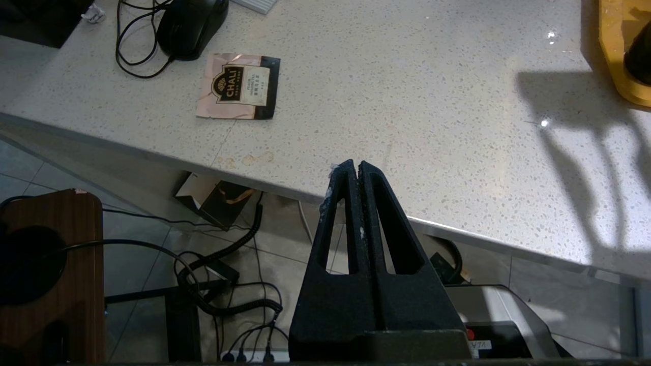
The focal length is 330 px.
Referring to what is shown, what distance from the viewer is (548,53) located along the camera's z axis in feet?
1.389

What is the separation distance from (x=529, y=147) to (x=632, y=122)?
13.1 cm

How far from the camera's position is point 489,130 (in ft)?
1.260

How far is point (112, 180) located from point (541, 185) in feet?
2.630

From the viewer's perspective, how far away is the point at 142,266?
3.815 feet

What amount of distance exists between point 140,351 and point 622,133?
4.267ft

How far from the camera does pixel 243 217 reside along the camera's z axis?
1.231 metres

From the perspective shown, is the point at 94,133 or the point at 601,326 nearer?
the point at 94,133

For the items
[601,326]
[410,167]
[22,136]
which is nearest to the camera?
[410,167]

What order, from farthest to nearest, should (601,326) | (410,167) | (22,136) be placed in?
(601,326), (22,136), (410,167)

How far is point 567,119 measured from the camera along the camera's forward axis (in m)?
0.389

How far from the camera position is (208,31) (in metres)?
0.417

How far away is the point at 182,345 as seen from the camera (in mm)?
996

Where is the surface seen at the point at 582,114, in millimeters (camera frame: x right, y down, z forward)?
(301, -87, 391)

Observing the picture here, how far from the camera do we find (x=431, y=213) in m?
0.348

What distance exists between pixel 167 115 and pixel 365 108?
235 mm

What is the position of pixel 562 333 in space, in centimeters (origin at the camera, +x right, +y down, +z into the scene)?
(76.6, 47.8, 108.1)

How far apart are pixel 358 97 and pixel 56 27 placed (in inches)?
15.47

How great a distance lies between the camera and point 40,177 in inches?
52.75

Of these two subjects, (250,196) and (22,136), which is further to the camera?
(250,196)

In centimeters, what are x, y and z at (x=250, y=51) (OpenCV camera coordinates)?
(-9.8, -17.4, 42.4)

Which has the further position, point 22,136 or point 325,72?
point 22,136

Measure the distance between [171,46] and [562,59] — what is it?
49.1 cm
